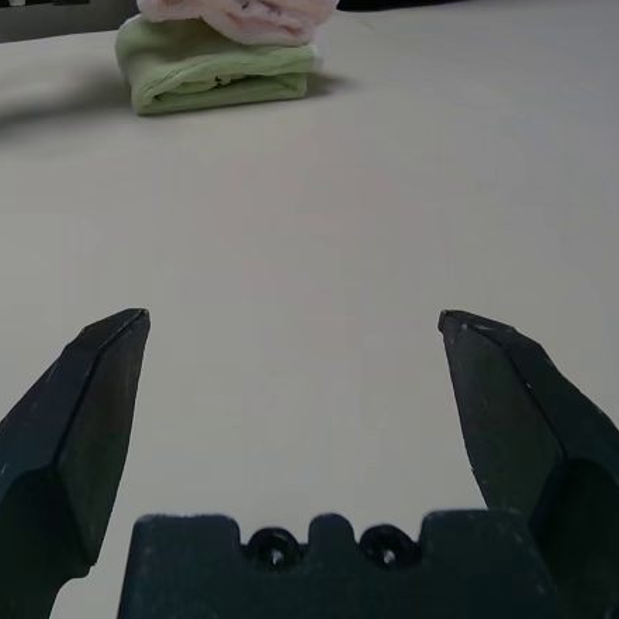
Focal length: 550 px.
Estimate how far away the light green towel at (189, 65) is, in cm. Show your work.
Actual span ≈ 17.9 cm
Endpoints: (120, 65), (314, 65)
Span in pixels = 314 − 120 = 194 px
Distance = focal length × actual span ÷ span in pixels = 550 × 17.9 ÷ 194 = 50.7 cm
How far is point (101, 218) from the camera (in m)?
0.34
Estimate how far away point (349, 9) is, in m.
0.80
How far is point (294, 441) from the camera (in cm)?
22.2
